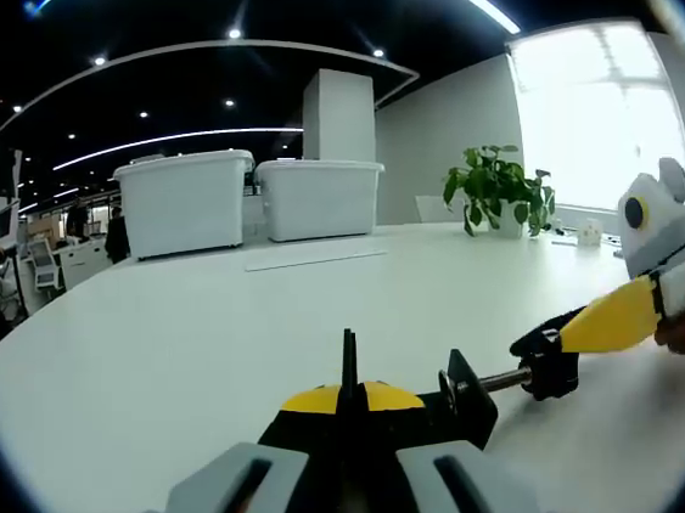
In this picture, how far from the camera is the surface at [477, 128] in metres? Return JSON.
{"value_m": 2.34}
Check if the surface at [478, 186] is closer to camera than the surface at [404, 343]. Return JSON.
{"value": false}
Estimate the distance that separates the surface at [404, 343] and the surface at [478, 186]. Give it in metres. Return JSON.
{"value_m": 0.71}
Determine whether the surface at [490, 268] or the surface at [229, 145] is closer to the camera. Return JSON.
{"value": "surface at [490, 268]"}
